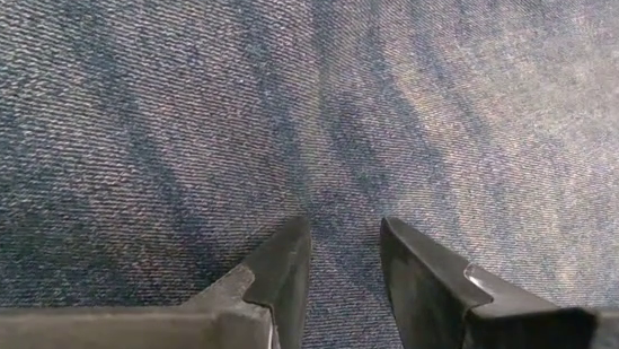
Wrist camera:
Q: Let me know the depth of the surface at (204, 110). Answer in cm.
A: 9.5 centimetres.
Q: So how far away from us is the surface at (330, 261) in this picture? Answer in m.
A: 0.112 metres.
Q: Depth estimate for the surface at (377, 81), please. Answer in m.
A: 0.121 metres.
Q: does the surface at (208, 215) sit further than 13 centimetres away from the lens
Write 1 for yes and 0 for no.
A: 0
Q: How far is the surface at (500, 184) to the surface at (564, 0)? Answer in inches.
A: 3.8 inches.
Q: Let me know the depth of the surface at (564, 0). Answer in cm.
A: 16.6 centimetres.
